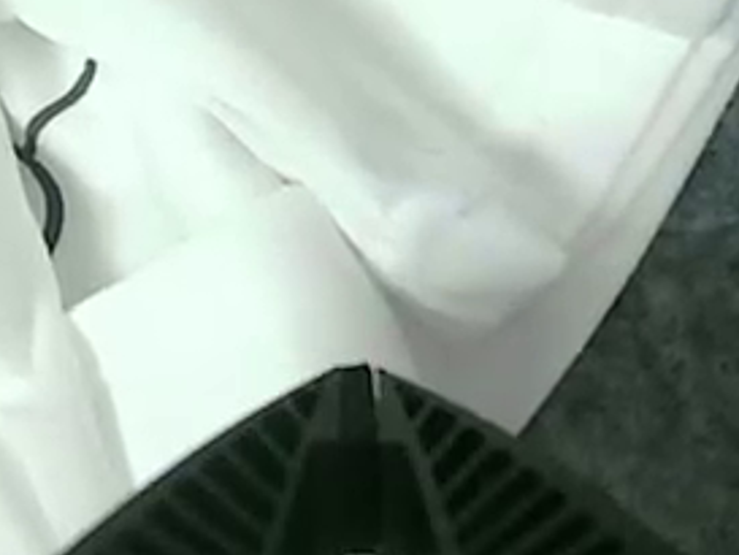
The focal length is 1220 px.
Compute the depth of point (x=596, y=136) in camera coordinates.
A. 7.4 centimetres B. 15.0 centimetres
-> B. 15.0 centimetres
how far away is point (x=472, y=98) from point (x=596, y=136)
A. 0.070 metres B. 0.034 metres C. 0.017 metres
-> C. 0.017 metres
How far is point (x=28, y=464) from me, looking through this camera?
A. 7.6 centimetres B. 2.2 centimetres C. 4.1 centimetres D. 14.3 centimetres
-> D. 14.3 centimetres
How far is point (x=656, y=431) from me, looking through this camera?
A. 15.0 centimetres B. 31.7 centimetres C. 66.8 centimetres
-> A. 15.0 centimetres
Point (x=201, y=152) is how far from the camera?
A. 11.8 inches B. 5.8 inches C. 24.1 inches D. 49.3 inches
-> B. 5.8 inches
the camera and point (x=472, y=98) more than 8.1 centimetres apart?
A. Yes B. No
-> A. Yes
